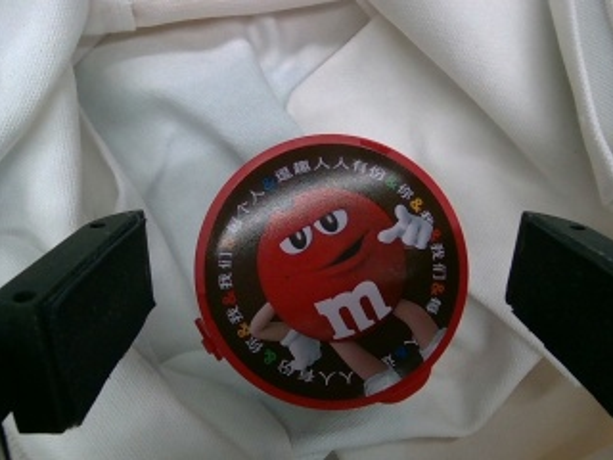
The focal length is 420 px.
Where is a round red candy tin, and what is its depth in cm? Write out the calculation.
Location: (332, 273)
Edges: (331, 135), (331, 407)
Size in pixels = 407 - 135 = 272 px
Actual size: about 6.4 cm
Depth = focal length * actual size / size in pixels = 420 * 6.4 / 272 = 9.9 cm
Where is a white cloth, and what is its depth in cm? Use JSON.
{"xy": [499, 73], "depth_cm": 14.6}
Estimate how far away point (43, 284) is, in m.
0.07
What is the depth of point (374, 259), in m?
0.10
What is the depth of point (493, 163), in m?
0.17
